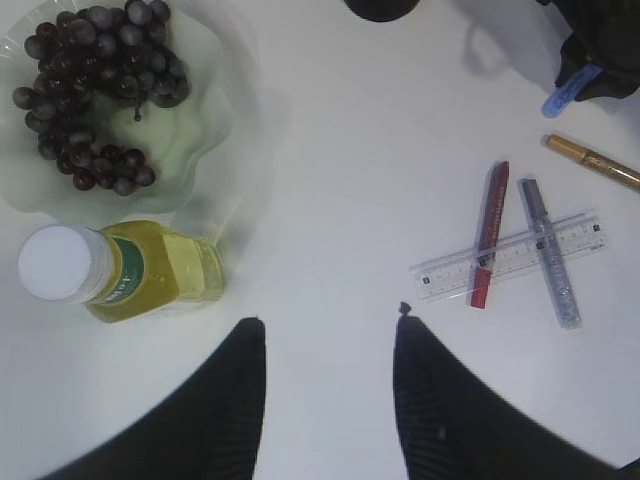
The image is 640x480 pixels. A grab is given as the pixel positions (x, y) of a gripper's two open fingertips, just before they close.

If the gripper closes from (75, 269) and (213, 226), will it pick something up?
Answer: No

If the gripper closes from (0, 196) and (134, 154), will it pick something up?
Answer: No

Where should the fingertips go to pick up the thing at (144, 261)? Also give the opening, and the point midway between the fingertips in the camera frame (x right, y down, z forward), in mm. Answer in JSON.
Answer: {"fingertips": [[80, 322], [101, 210]], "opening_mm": 62, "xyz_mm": [-127, 23, 274]}

